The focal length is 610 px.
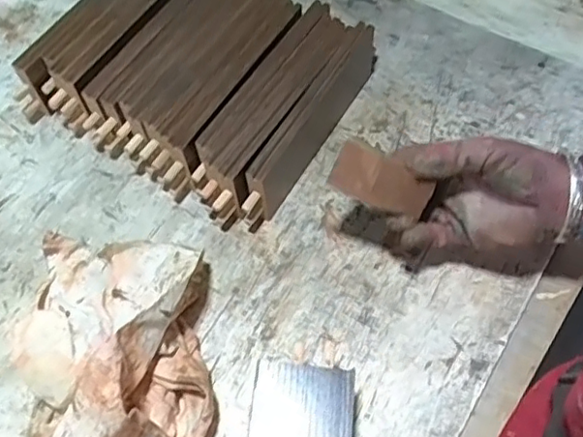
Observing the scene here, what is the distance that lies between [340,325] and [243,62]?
0.779ft

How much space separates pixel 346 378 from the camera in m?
0.444

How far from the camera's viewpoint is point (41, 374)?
43.1 cm

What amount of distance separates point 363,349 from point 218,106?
22.9 cm

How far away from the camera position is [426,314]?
0.472 m

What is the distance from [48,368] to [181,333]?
0.096 meters

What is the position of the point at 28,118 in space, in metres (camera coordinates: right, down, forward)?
(-0.253, -0.096, 0.586)

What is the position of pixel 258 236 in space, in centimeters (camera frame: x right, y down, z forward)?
(-2.8, 1.5, 51.7)

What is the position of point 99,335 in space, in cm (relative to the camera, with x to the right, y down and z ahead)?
(-13.8, 8.4, 43.6)

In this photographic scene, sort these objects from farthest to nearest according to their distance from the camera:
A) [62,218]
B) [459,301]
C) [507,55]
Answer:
1. [507,55]
2. [62,218]
3. [459,301]

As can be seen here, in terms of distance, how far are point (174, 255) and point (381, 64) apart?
0.957 feet

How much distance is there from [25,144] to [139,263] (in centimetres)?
20.8

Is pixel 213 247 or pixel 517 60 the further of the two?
pixel 517 60

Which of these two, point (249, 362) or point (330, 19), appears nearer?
point (249, 362)

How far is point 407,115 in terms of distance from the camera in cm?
57.2

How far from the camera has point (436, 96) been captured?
1.923 feet

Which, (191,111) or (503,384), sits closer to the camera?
(503,384)

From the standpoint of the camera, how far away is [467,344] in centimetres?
46.0

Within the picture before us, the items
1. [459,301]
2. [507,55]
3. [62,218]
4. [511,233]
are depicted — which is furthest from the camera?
[507,55]

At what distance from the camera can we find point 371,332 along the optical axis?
1.534 ft

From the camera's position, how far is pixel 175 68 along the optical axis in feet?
1.718

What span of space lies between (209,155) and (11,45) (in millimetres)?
310

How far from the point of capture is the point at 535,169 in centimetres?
39.8
